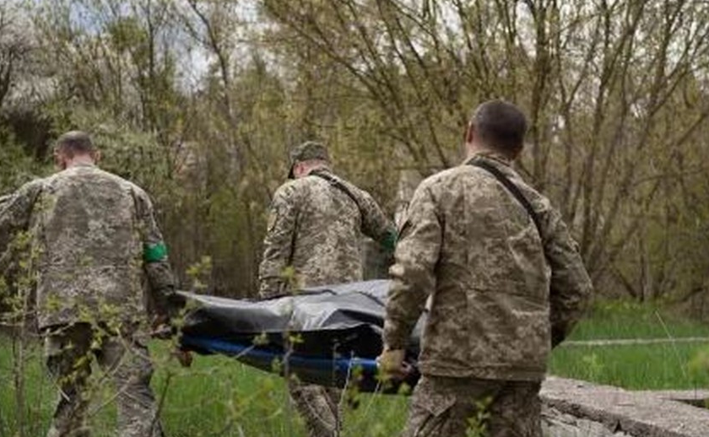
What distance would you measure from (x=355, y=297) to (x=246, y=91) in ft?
61.9

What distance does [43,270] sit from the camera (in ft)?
19.0

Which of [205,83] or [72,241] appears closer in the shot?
[72,241]

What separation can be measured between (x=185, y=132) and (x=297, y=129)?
6216 millimetres

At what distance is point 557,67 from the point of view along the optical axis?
1460 cm

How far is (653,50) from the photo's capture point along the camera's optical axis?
14.8 metres

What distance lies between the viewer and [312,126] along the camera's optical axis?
654 inches

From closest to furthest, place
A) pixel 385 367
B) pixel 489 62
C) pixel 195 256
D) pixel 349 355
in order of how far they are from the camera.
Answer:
pixel 385 367, pixel 349 355, pixel 489 62, pixel 195 256

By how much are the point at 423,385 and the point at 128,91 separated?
2053 cm

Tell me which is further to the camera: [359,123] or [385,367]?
[359,123]

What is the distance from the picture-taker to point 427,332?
13.8 feet

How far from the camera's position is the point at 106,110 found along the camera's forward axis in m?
22.4

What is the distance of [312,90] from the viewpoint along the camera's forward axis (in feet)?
54.7

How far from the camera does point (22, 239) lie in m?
4.15

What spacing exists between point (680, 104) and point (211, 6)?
32.9 feet

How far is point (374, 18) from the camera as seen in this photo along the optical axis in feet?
48.8

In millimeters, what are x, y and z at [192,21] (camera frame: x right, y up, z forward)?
(-3354, 4073, 23245)

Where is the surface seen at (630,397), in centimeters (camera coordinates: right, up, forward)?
(157, -102, 622)

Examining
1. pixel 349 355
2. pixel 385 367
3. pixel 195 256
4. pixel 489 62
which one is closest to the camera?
pixel 385 367

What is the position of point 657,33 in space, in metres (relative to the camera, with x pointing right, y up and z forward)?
(4.02, 2.46, 14.66)

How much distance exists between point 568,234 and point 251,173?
18006 mm

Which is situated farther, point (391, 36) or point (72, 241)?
point (391, 36)

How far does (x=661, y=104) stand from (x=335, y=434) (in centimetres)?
1058
